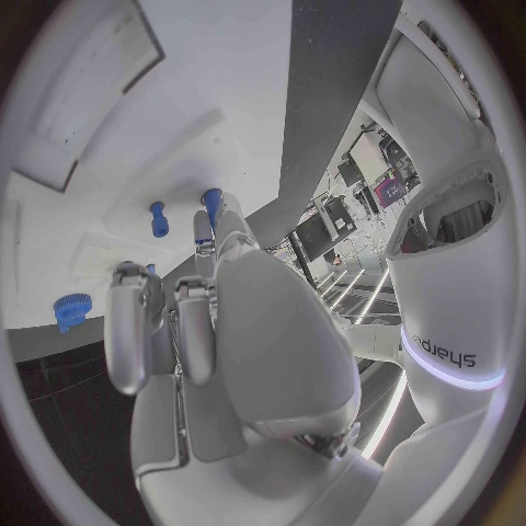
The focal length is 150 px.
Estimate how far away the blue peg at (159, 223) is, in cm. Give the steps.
True size ≈ 2.3 cm
Endpoints: (158, 202), (160, 237)
Apparent size = √((160 − 158)² + (237 − 202)²) = 35 px
Depth = focal length × true size / apparent size = 150 × 2.3 / 35 = 9.9 cm
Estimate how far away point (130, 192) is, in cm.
7.5
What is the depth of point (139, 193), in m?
0.081
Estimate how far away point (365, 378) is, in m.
2.298
